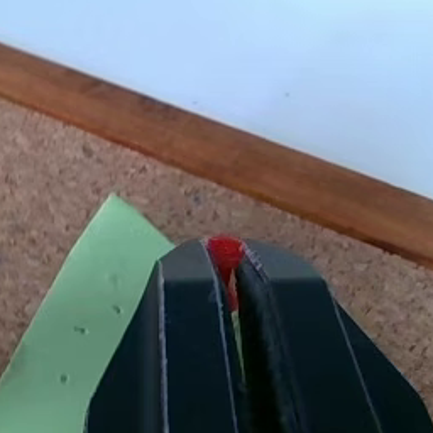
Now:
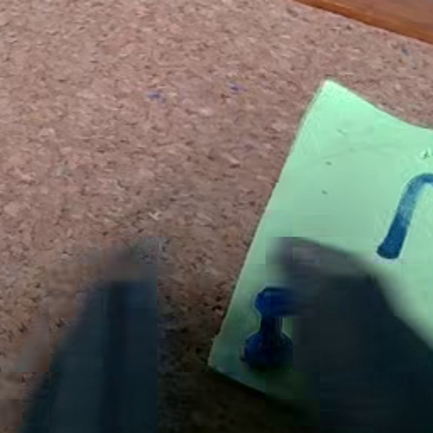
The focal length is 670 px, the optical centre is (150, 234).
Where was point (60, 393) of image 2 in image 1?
on the gripper
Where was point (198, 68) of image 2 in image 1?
out of view
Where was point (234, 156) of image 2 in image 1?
out of view
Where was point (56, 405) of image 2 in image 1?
on the gripper
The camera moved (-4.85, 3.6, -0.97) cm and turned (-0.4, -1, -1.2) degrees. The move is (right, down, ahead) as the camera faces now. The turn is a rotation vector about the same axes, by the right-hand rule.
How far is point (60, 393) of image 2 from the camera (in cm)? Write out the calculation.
In image 1: it moves with the camera, so can't triangulate
Depth by eye ~ 7.5 cm
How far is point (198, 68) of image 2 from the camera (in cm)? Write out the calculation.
In image 1: out of view, so can't triangulate
Depth by eye ~ 15.4 cm
